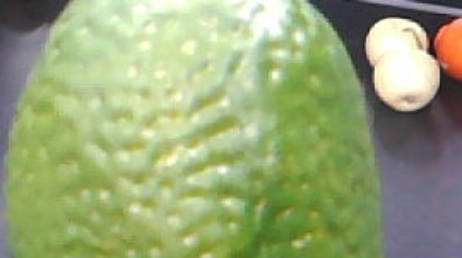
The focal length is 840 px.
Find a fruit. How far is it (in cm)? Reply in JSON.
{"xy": [194, 212], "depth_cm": 10.4}
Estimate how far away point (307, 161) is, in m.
0.110
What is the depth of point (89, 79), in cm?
11.4
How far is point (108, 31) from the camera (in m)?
0.117
